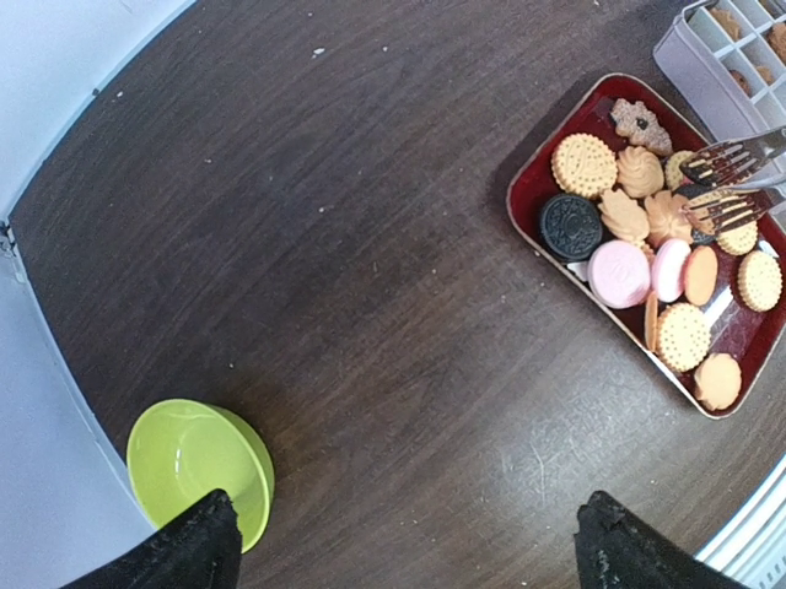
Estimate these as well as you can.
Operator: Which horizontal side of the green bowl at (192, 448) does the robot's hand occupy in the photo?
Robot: right
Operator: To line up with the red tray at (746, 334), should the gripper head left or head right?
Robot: right
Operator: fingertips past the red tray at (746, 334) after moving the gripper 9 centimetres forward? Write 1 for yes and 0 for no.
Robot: 0
